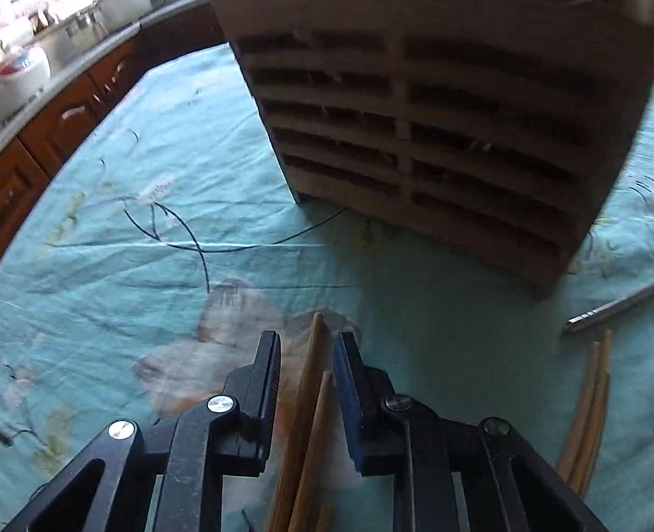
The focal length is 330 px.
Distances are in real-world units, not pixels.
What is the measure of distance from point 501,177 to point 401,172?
0.039 m

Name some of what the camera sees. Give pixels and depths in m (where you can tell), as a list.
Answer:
- metal chopstick (642, 296)
- table (166, 189): 0.210 m
- utensil holder (449, 114): 0.087 m
- tablecloth (123, 264): 0.177 m

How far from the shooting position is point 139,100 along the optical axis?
347 millimetres

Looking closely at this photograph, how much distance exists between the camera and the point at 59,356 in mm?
145

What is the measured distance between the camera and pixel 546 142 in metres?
0.074

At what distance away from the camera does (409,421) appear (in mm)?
73

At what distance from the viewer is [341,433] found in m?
0.109

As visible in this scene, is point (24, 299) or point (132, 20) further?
point (132, 20)

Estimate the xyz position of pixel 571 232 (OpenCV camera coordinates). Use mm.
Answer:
(84, -10, 90)

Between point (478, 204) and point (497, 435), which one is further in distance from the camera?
point (478, 204)

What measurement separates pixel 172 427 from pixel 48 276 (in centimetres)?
21.4

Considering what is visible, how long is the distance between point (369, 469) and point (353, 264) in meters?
0.094

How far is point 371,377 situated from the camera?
91 millimetres

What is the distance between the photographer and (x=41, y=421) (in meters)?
0.121

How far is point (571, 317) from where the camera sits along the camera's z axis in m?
0.112

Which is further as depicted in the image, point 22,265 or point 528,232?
point 22,265

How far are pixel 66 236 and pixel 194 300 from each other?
164 mm

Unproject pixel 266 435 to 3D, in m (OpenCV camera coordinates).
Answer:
(-0.014, 0.043, 0.074)
